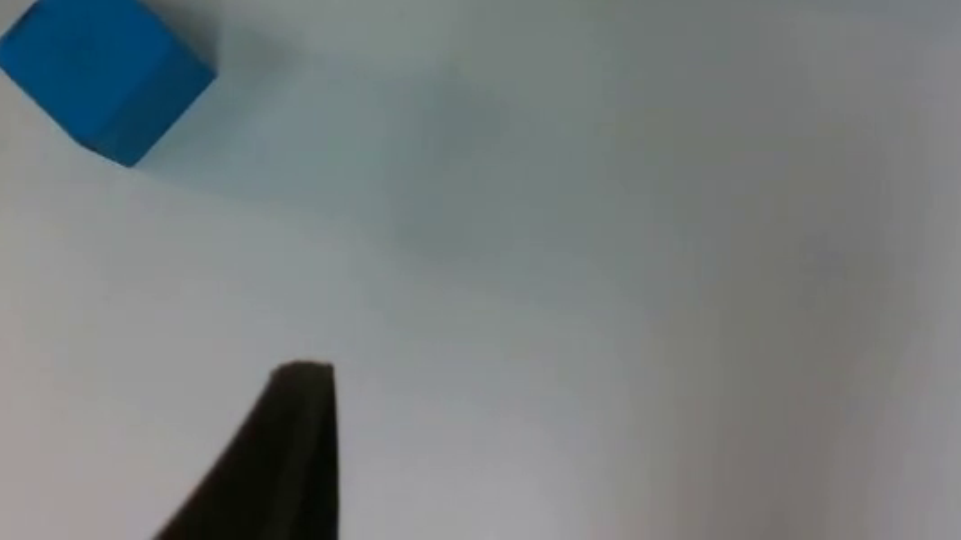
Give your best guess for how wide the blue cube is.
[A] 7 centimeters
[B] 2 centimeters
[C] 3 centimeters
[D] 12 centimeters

[A] 7 centimeters

